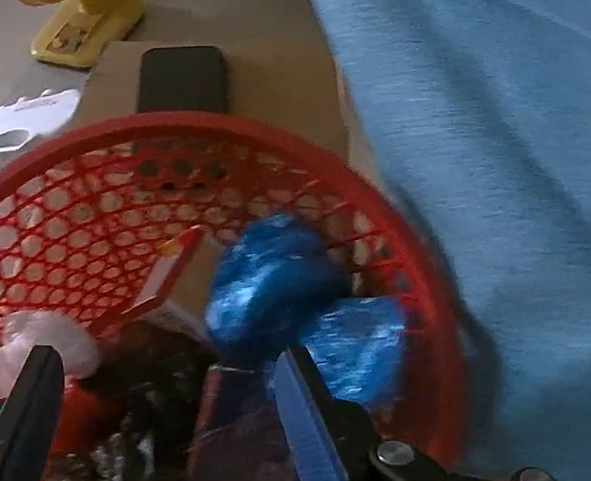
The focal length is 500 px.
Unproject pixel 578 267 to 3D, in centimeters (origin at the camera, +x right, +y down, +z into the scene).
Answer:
(10.4, 1.0, 16.1)

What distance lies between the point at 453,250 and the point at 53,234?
0.192 meters

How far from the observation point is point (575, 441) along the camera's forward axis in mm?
162

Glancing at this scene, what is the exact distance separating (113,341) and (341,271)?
127 mm

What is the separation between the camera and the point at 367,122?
0.223 meters

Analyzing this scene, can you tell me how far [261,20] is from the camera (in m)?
1.048

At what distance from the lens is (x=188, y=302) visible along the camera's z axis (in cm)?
24.4

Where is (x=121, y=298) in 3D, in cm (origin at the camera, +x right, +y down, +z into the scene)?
(-10.0, 3.5, 27.7)

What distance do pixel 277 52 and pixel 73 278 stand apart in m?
0.280

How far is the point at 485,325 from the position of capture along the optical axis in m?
0.194

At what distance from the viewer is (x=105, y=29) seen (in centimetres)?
94.3

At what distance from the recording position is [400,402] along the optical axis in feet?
0.639

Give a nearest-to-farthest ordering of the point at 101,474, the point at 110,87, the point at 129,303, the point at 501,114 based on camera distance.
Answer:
the point at 501,114
the point at 101,474
the point at 129,303
the point at 110,87

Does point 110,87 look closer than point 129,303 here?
No

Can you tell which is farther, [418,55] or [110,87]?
[110,87]

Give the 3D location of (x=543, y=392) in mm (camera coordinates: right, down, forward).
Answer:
(100, 57, 173)

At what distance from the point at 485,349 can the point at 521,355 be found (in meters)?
0.017

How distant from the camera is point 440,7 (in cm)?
21.1

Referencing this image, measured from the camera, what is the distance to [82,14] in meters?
0.951

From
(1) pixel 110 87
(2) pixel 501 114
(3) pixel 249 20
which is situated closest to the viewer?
(2) pixel 501 114

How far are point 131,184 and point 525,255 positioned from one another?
0.182 metres

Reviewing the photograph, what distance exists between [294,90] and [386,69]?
21.6 cm

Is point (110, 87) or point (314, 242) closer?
point (314, 242)
